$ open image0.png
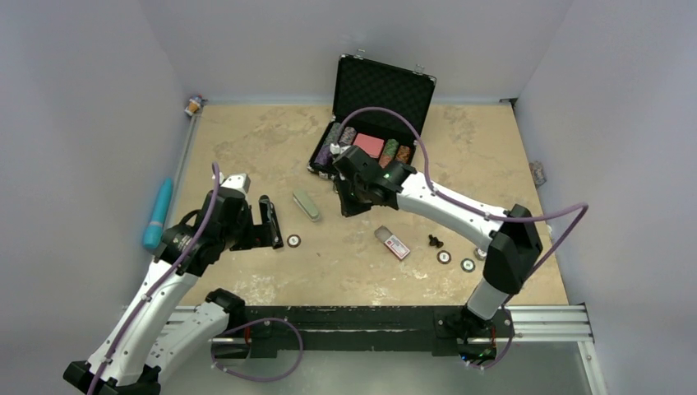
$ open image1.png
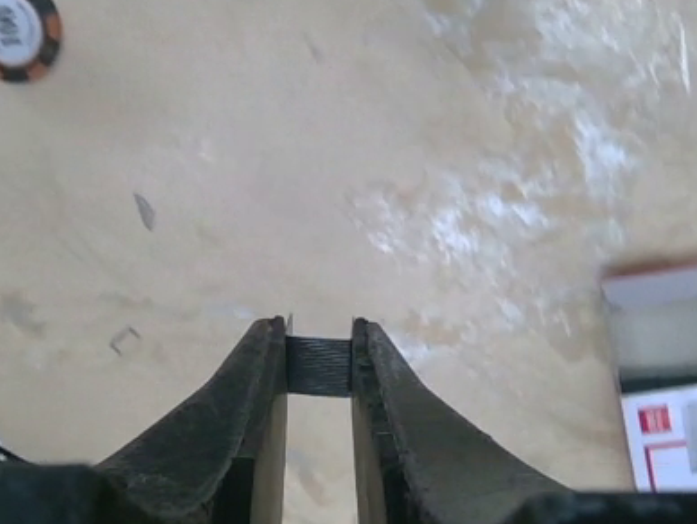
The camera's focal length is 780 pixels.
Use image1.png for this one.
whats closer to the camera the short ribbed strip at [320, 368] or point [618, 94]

short ribbed strip at [320, 368]

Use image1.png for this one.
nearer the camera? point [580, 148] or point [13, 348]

point [580, 148]

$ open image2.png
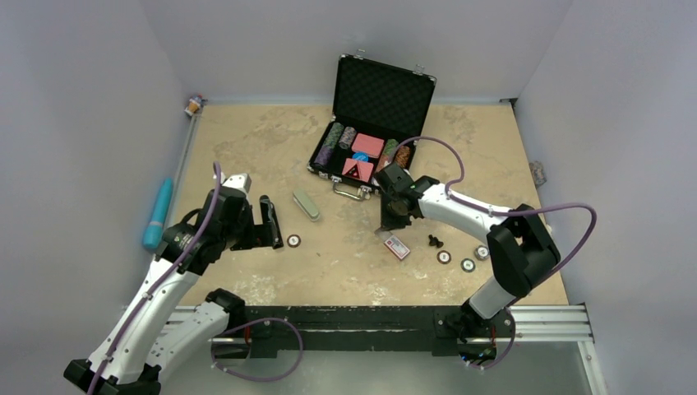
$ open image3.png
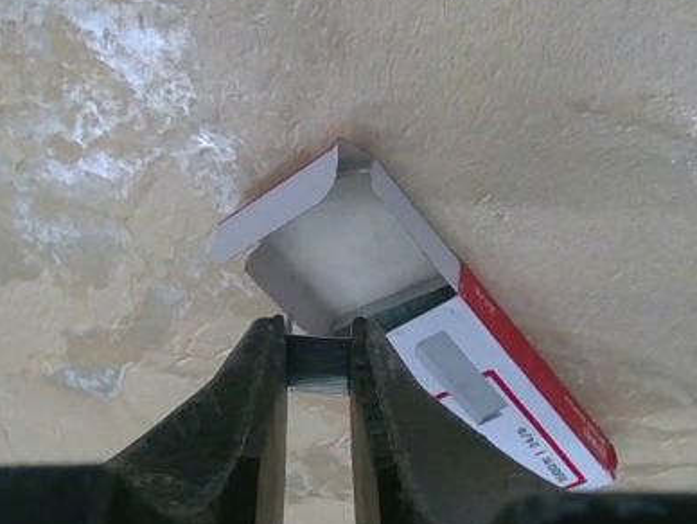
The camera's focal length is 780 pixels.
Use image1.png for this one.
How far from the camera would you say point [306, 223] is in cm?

28.9

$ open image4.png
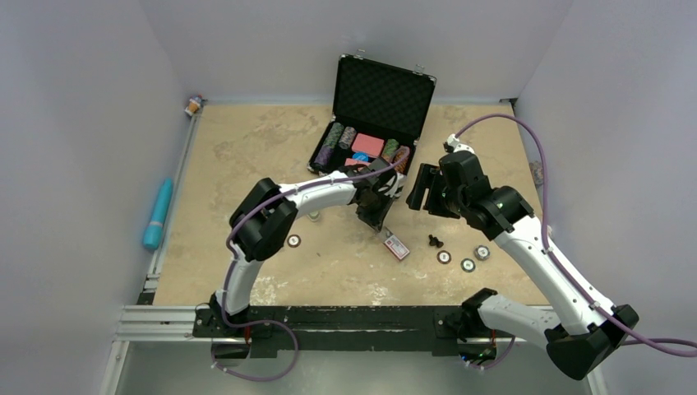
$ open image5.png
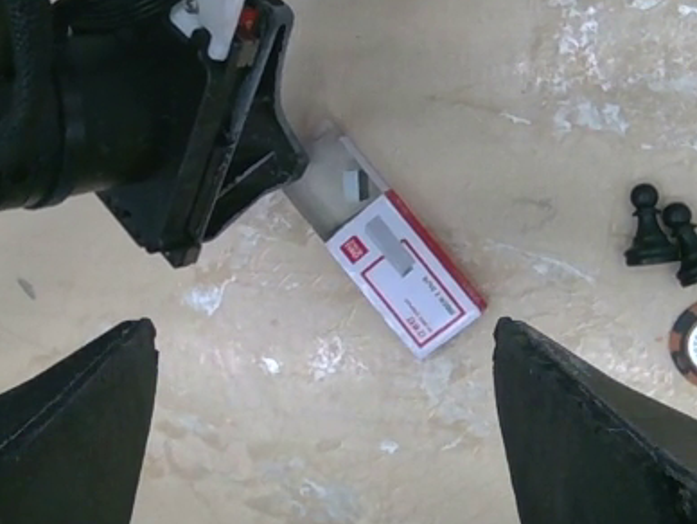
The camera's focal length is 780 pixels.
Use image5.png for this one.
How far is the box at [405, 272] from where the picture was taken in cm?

34.5

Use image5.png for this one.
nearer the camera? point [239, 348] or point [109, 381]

point [109, 381]

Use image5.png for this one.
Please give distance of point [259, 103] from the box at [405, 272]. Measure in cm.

10.6

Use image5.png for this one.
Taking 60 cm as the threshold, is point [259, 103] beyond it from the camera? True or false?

false

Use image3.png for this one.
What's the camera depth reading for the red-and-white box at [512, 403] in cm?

18.5

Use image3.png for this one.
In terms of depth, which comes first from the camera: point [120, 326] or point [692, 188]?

point [692, 188]

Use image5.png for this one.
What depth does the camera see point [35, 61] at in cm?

17.1

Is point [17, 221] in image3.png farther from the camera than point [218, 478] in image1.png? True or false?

true

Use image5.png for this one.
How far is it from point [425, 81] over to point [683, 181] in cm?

11.4

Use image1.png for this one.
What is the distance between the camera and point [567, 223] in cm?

27.2

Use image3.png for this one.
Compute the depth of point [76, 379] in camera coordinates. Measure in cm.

22.3

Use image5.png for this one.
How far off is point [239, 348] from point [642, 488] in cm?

32.7

